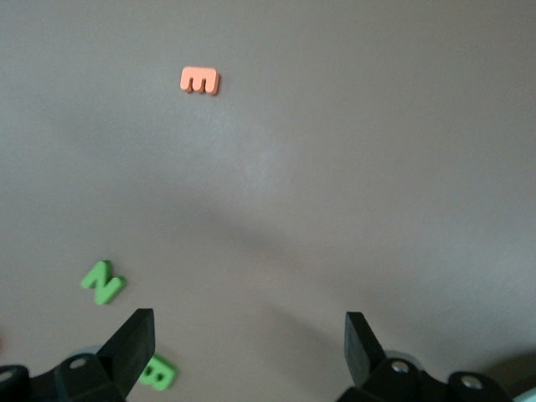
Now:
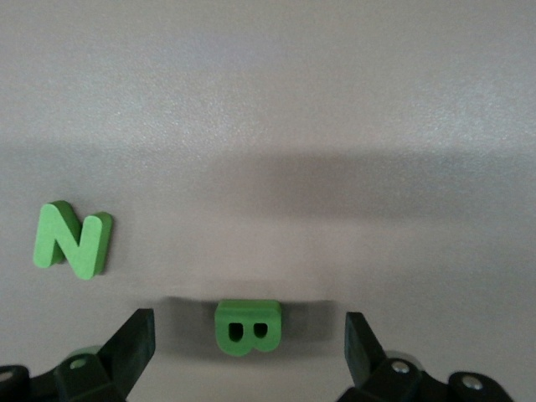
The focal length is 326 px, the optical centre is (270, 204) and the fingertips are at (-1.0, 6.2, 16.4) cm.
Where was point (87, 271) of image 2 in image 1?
[101, 301]
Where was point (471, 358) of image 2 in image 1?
out of view
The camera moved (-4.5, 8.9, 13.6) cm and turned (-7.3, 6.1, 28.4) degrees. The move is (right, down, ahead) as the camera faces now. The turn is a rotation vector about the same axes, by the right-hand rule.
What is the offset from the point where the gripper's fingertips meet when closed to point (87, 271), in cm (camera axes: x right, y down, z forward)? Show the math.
Same point in image 1: (101, 301)
Lens distortion: small
Without the rotation = (101, 301) rotated by (7.3, -6.1, -28.4) degrees = (123, 339)
Shift in y = 339 - 271 = 68 px
Pixels from centre = 339 - 204 = 135 px
Depth = (focal length · move down - pixels from centre · move ahead) / shift = (326 · 8.9 - 135 · 13.6) / 68 = (2901.4 - 1836) / 68 = 1065.4 / 68 = 15.7 cm
Right of the camera ≈ -9.0 cm
Down from the camera ≈ 3.3 cm
Offset = (right, down, depth) - fingertips = (-9.0, 3.3, 15.7) - (-1.0, 6.2, 16.4) = (-8.0, -2.9, -0.7) cm
Between the fingers? no
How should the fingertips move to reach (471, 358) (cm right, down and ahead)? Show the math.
Same point in image 1: out of view, so can't triangulate
Depth by eye ≈ 16.0 cm
Right of the camera ≈ 10.0 cm
Down from the camera ≈ 7.7 cm
Offset = (right, down, depth) - fingertips = (10.0, 7.7, 16.0) - (-1.0, 6.2, 16.4) = (11.0, 1.5, -0.4) cm
Between the fingers? no
